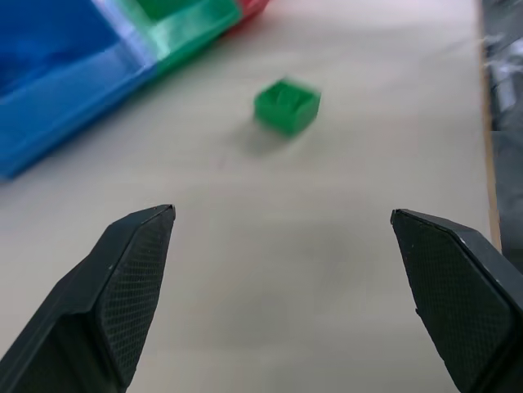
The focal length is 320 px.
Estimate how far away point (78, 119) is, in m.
0.171
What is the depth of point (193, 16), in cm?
23.7
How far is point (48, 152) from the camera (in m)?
0.196
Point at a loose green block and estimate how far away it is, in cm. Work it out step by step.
Position in the image: (286, 106)
Endpoints: (260, 92), (313, 119)
Size in the image = √((313 - 260)² + (119 - 92)²) = 59 px
True size ≈ 3.9 cm
Depth = focal length · true size / size in the image = 320 · 3.9 / 59 = 21.2 cm
